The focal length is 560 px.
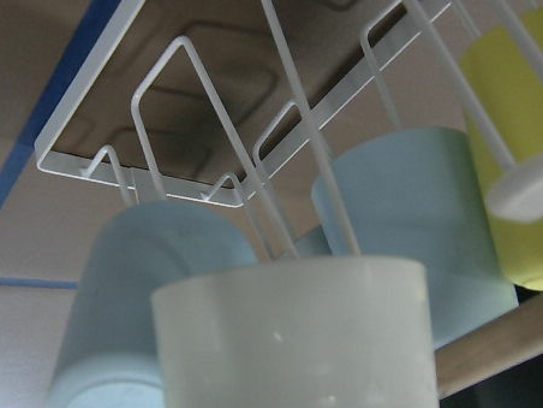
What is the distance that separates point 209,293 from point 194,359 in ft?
0.048

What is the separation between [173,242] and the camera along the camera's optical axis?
0.193 m

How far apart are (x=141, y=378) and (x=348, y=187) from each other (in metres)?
0.109

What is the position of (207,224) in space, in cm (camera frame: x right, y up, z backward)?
(-2.4, -0.8, -20.5)

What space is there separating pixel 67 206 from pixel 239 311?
24.5cm

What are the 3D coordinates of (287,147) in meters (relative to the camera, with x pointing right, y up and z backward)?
(0.010, 0.034, -0.332)

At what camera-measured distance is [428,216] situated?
203mm

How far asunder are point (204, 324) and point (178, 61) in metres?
0.175

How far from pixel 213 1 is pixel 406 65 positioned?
124 millimetres

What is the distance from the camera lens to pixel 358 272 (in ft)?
0.367

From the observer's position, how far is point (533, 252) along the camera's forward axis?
0.594 feet

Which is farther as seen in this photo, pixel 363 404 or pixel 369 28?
pixel 369 28

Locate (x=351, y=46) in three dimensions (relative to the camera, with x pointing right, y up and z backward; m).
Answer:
(0.041, 0.080, -0.285)

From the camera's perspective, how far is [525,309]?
15.1cm

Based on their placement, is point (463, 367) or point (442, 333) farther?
point (442, 333)

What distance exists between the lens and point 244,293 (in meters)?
0.109

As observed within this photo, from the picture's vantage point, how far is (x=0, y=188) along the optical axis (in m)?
0.297

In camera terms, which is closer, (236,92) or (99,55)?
(99,55)

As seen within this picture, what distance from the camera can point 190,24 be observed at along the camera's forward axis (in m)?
0.244

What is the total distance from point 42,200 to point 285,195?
0.156 metres

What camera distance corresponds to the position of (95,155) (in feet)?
0.970

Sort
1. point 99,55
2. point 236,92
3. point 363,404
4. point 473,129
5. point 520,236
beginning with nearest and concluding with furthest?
point 363,404
point 520,236
point 473,129
point 99,55
point 236,92

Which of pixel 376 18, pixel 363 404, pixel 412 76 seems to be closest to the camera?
pixel 363 404
